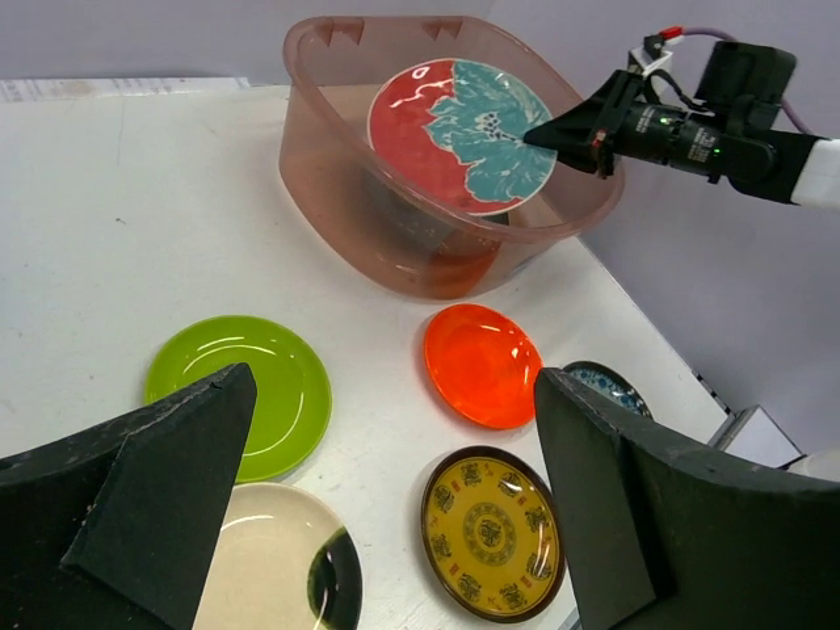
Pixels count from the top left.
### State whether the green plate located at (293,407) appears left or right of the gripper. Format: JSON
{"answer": "left"}

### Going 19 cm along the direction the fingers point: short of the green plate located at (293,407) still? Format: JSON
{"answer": false}

